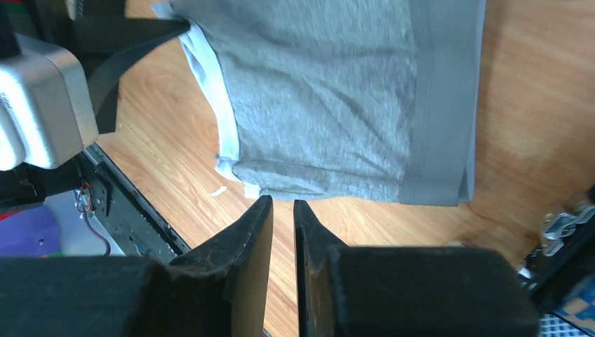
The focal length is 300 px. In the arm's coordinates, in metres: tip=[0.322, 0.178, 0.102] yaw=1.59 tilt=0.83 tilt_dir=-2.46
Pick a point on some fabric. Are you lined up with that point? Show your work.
Fabric: at (339, 80)
Going straight down, the gripper lands at: (349, 168)
Gap right in the image: about -0.007 m
Gap up in the image: about 0.059 m
Image right, in the arm's axes = (cos(yaw), sin(yaw)) = (cos(1.59), sin(1.59)) = (-0.019, 1.000)
Image up, in the arm's axes = (-sin(yaw), cos(yaw)) = (-1.000, -0.019)
Move = gap right * image right + gap up * image up = -0.007 * (-0.019, 1.000) + 0.059 * (-1.000, -0.019) = (-0.059, -0.008) m
Goal = tip + move = (0.322, 0.178) + (-0.059, -0.008) = (0.263, 0.170) m
Length of the move = sqrt((-0.059)^2 + (-0.008)^2) = 0.060 m
Lined up (within 0.02 m)? 0.060 >= 0.02, so no
